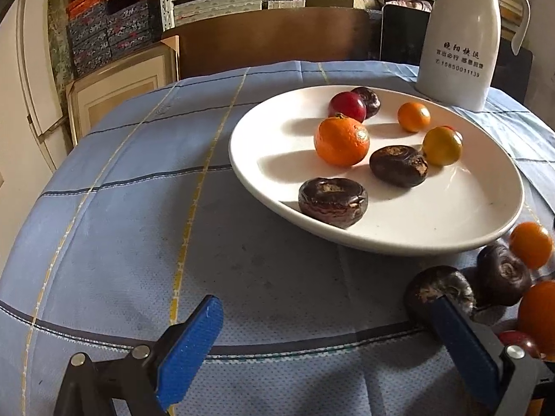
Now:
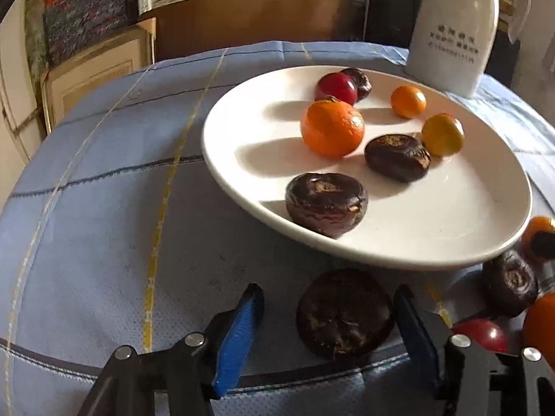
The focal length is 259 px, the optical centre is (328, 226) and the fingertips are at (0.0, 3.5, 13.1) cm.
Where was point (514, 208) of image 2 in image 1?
[507, 208]
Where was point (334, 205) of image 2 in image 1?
[337, 202]
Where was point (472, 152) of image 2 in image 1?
[470, 161]
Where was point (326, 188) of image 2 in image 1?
[332, 189]
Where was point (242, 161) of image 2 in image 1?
[264, 170]
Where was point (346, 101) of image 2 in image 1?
[355, 117]
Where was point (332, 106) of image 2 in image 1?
[340, 122]
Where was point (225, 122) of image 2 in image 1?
[250, 135]
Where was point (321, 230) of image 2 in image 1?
[326, 222]
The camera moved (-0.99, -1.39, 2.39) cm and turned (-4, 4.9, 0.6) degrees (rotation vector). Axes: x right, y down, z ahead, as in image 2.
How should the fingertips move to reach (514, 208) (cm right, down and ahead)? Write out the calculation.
Same point in image 1: (507, 208)
Lens distortion: too large to triangulate
Depth ≈ 14.7 cm
Right of the camera ≈ 13.1 cm
Down from the camera ≈ -1.2 cm
Offset = (right, down, depth) − fingertips = (13.1, -1.2, 14.7) − (0.0, 3.5, 13.1) = (13.1, -4.7, 1.6) cm
Would the fingertips close on that exact spot? no
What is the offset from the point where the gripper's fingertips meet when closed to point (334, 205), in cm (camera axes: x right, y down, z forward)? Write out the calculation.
Same point in image 1: (337, 202)
Lens distortion: small
Without the rotation = (337, 202) rotated by (4, -4.9, -0.6) degrees = (314, 184)
Shift in y = 184 − 205 = -21 px
Pixels from centre = 184 − 226 = -42 px
Depth = (focal length × move down − pixels from centre × move ahead) ÷ shift = (259 × (-1.39) − (-42) × 2.39) ÷ (-21) = (-360.01 − (-100.38)) ÷ (-21) = -259.63 ÷ (-21) = 12.4 cm
Right of the camera = (x − centre x) × depth ÷ focal length = (334 − 328) × 12.4 ÷ 259 = 0.3 cm
Down from the camera = (y − centre y) × depth ÷ focal length = (205 − 226) × 12.4 ÷ 259 = -1.0 cm
Offset = (right, down, depth) − fingertips = (0.3, -1.0, 12.4) − (0.0, 3.5, 13.1) = (0.3, -4.5, -0.7) cm
Would the fingertips close on that exact spot? no
